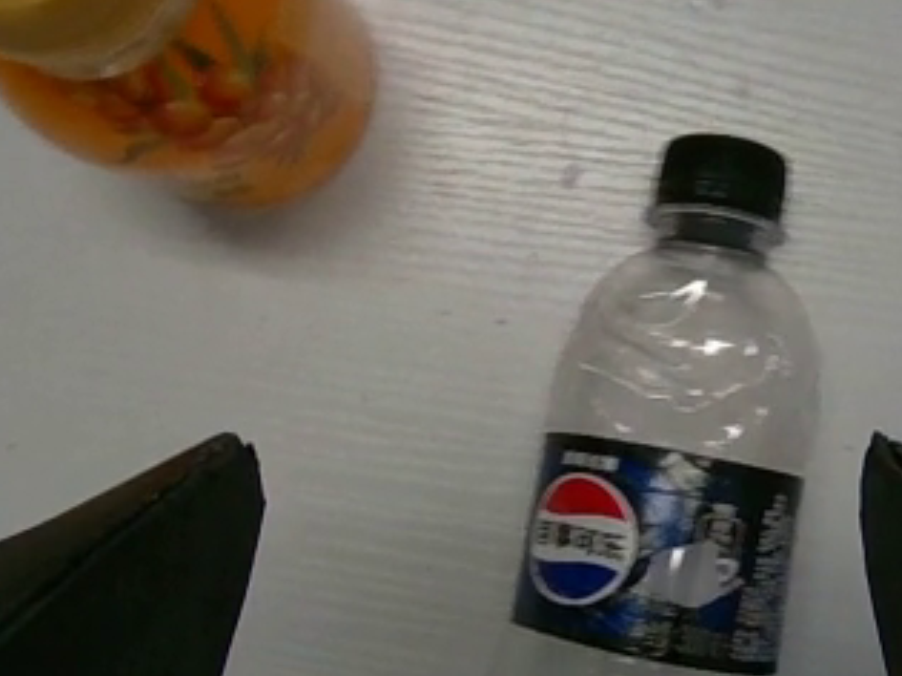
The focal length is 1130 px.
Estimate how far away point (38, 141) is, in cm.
27.4
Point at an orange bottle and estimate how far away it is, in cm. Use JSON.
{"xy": [141, 1], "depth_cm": 17.1}
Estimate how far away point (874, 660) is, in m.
0.275
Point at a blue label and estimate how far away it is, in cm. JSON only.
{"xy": [657, 551], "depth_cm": 21.8}
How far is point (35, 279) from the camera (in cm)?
27.4
